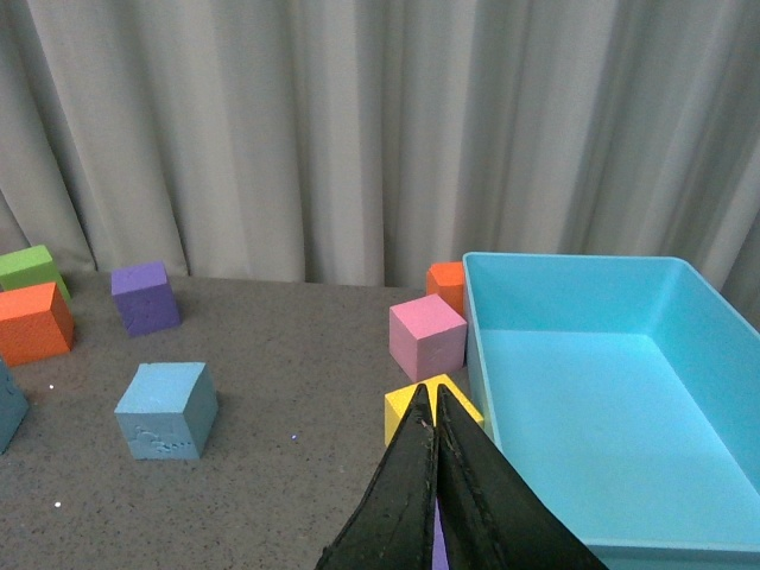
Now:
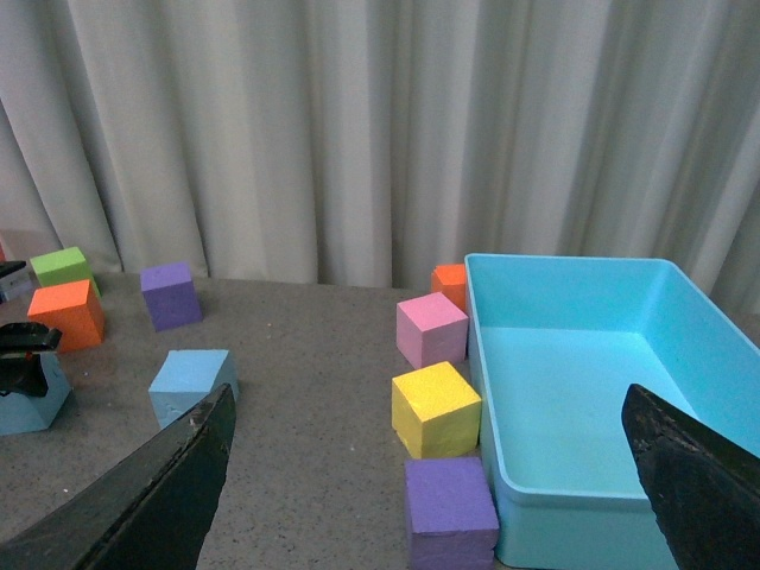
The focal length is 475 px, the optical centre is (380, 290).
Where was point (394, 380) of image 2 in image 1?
[387, 396]
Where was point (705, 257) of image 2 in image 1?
[716, 252]
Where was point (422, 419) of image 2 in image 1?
hidden
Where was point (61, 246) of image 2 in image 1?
[27, 243]
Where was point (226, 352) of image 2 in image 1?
[202, 365]
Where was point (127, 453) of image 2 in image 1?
[93, 478]
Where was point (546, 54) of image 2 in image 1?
[550, 33]
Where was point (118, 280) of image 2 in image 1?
[90, 280]
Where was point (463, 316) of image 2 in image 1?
[461, 321]
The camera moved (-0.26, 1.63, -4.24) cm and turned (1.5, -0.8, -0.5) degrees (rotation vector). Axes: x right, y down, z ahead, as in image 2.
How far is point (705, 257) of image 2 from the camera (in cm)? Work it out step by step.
In image 1: (716, 252)
Lens distortion: small
Corrected for the turn = (716, 252) rotated by (-1.5, 0.8, 0.5) degrees = (726, 267)
Disparity in x = 726 - 705 = 21 px
Pixels from centre = 726 - 380 = 346 px
Depth = (focal length * move right - pixels from centre * move ahead) / disparity = (475 * (-0.26) - 346 * (-4.24)) / 21 = (-123.5 - (-1467.04)) / 21 = 1343.54 / 21 = 64.0 cm
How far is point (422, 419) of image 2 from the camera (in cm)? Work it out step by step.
In image 1: hidden, so can't triangulate
Estimated depth ≈ 39.0 cm
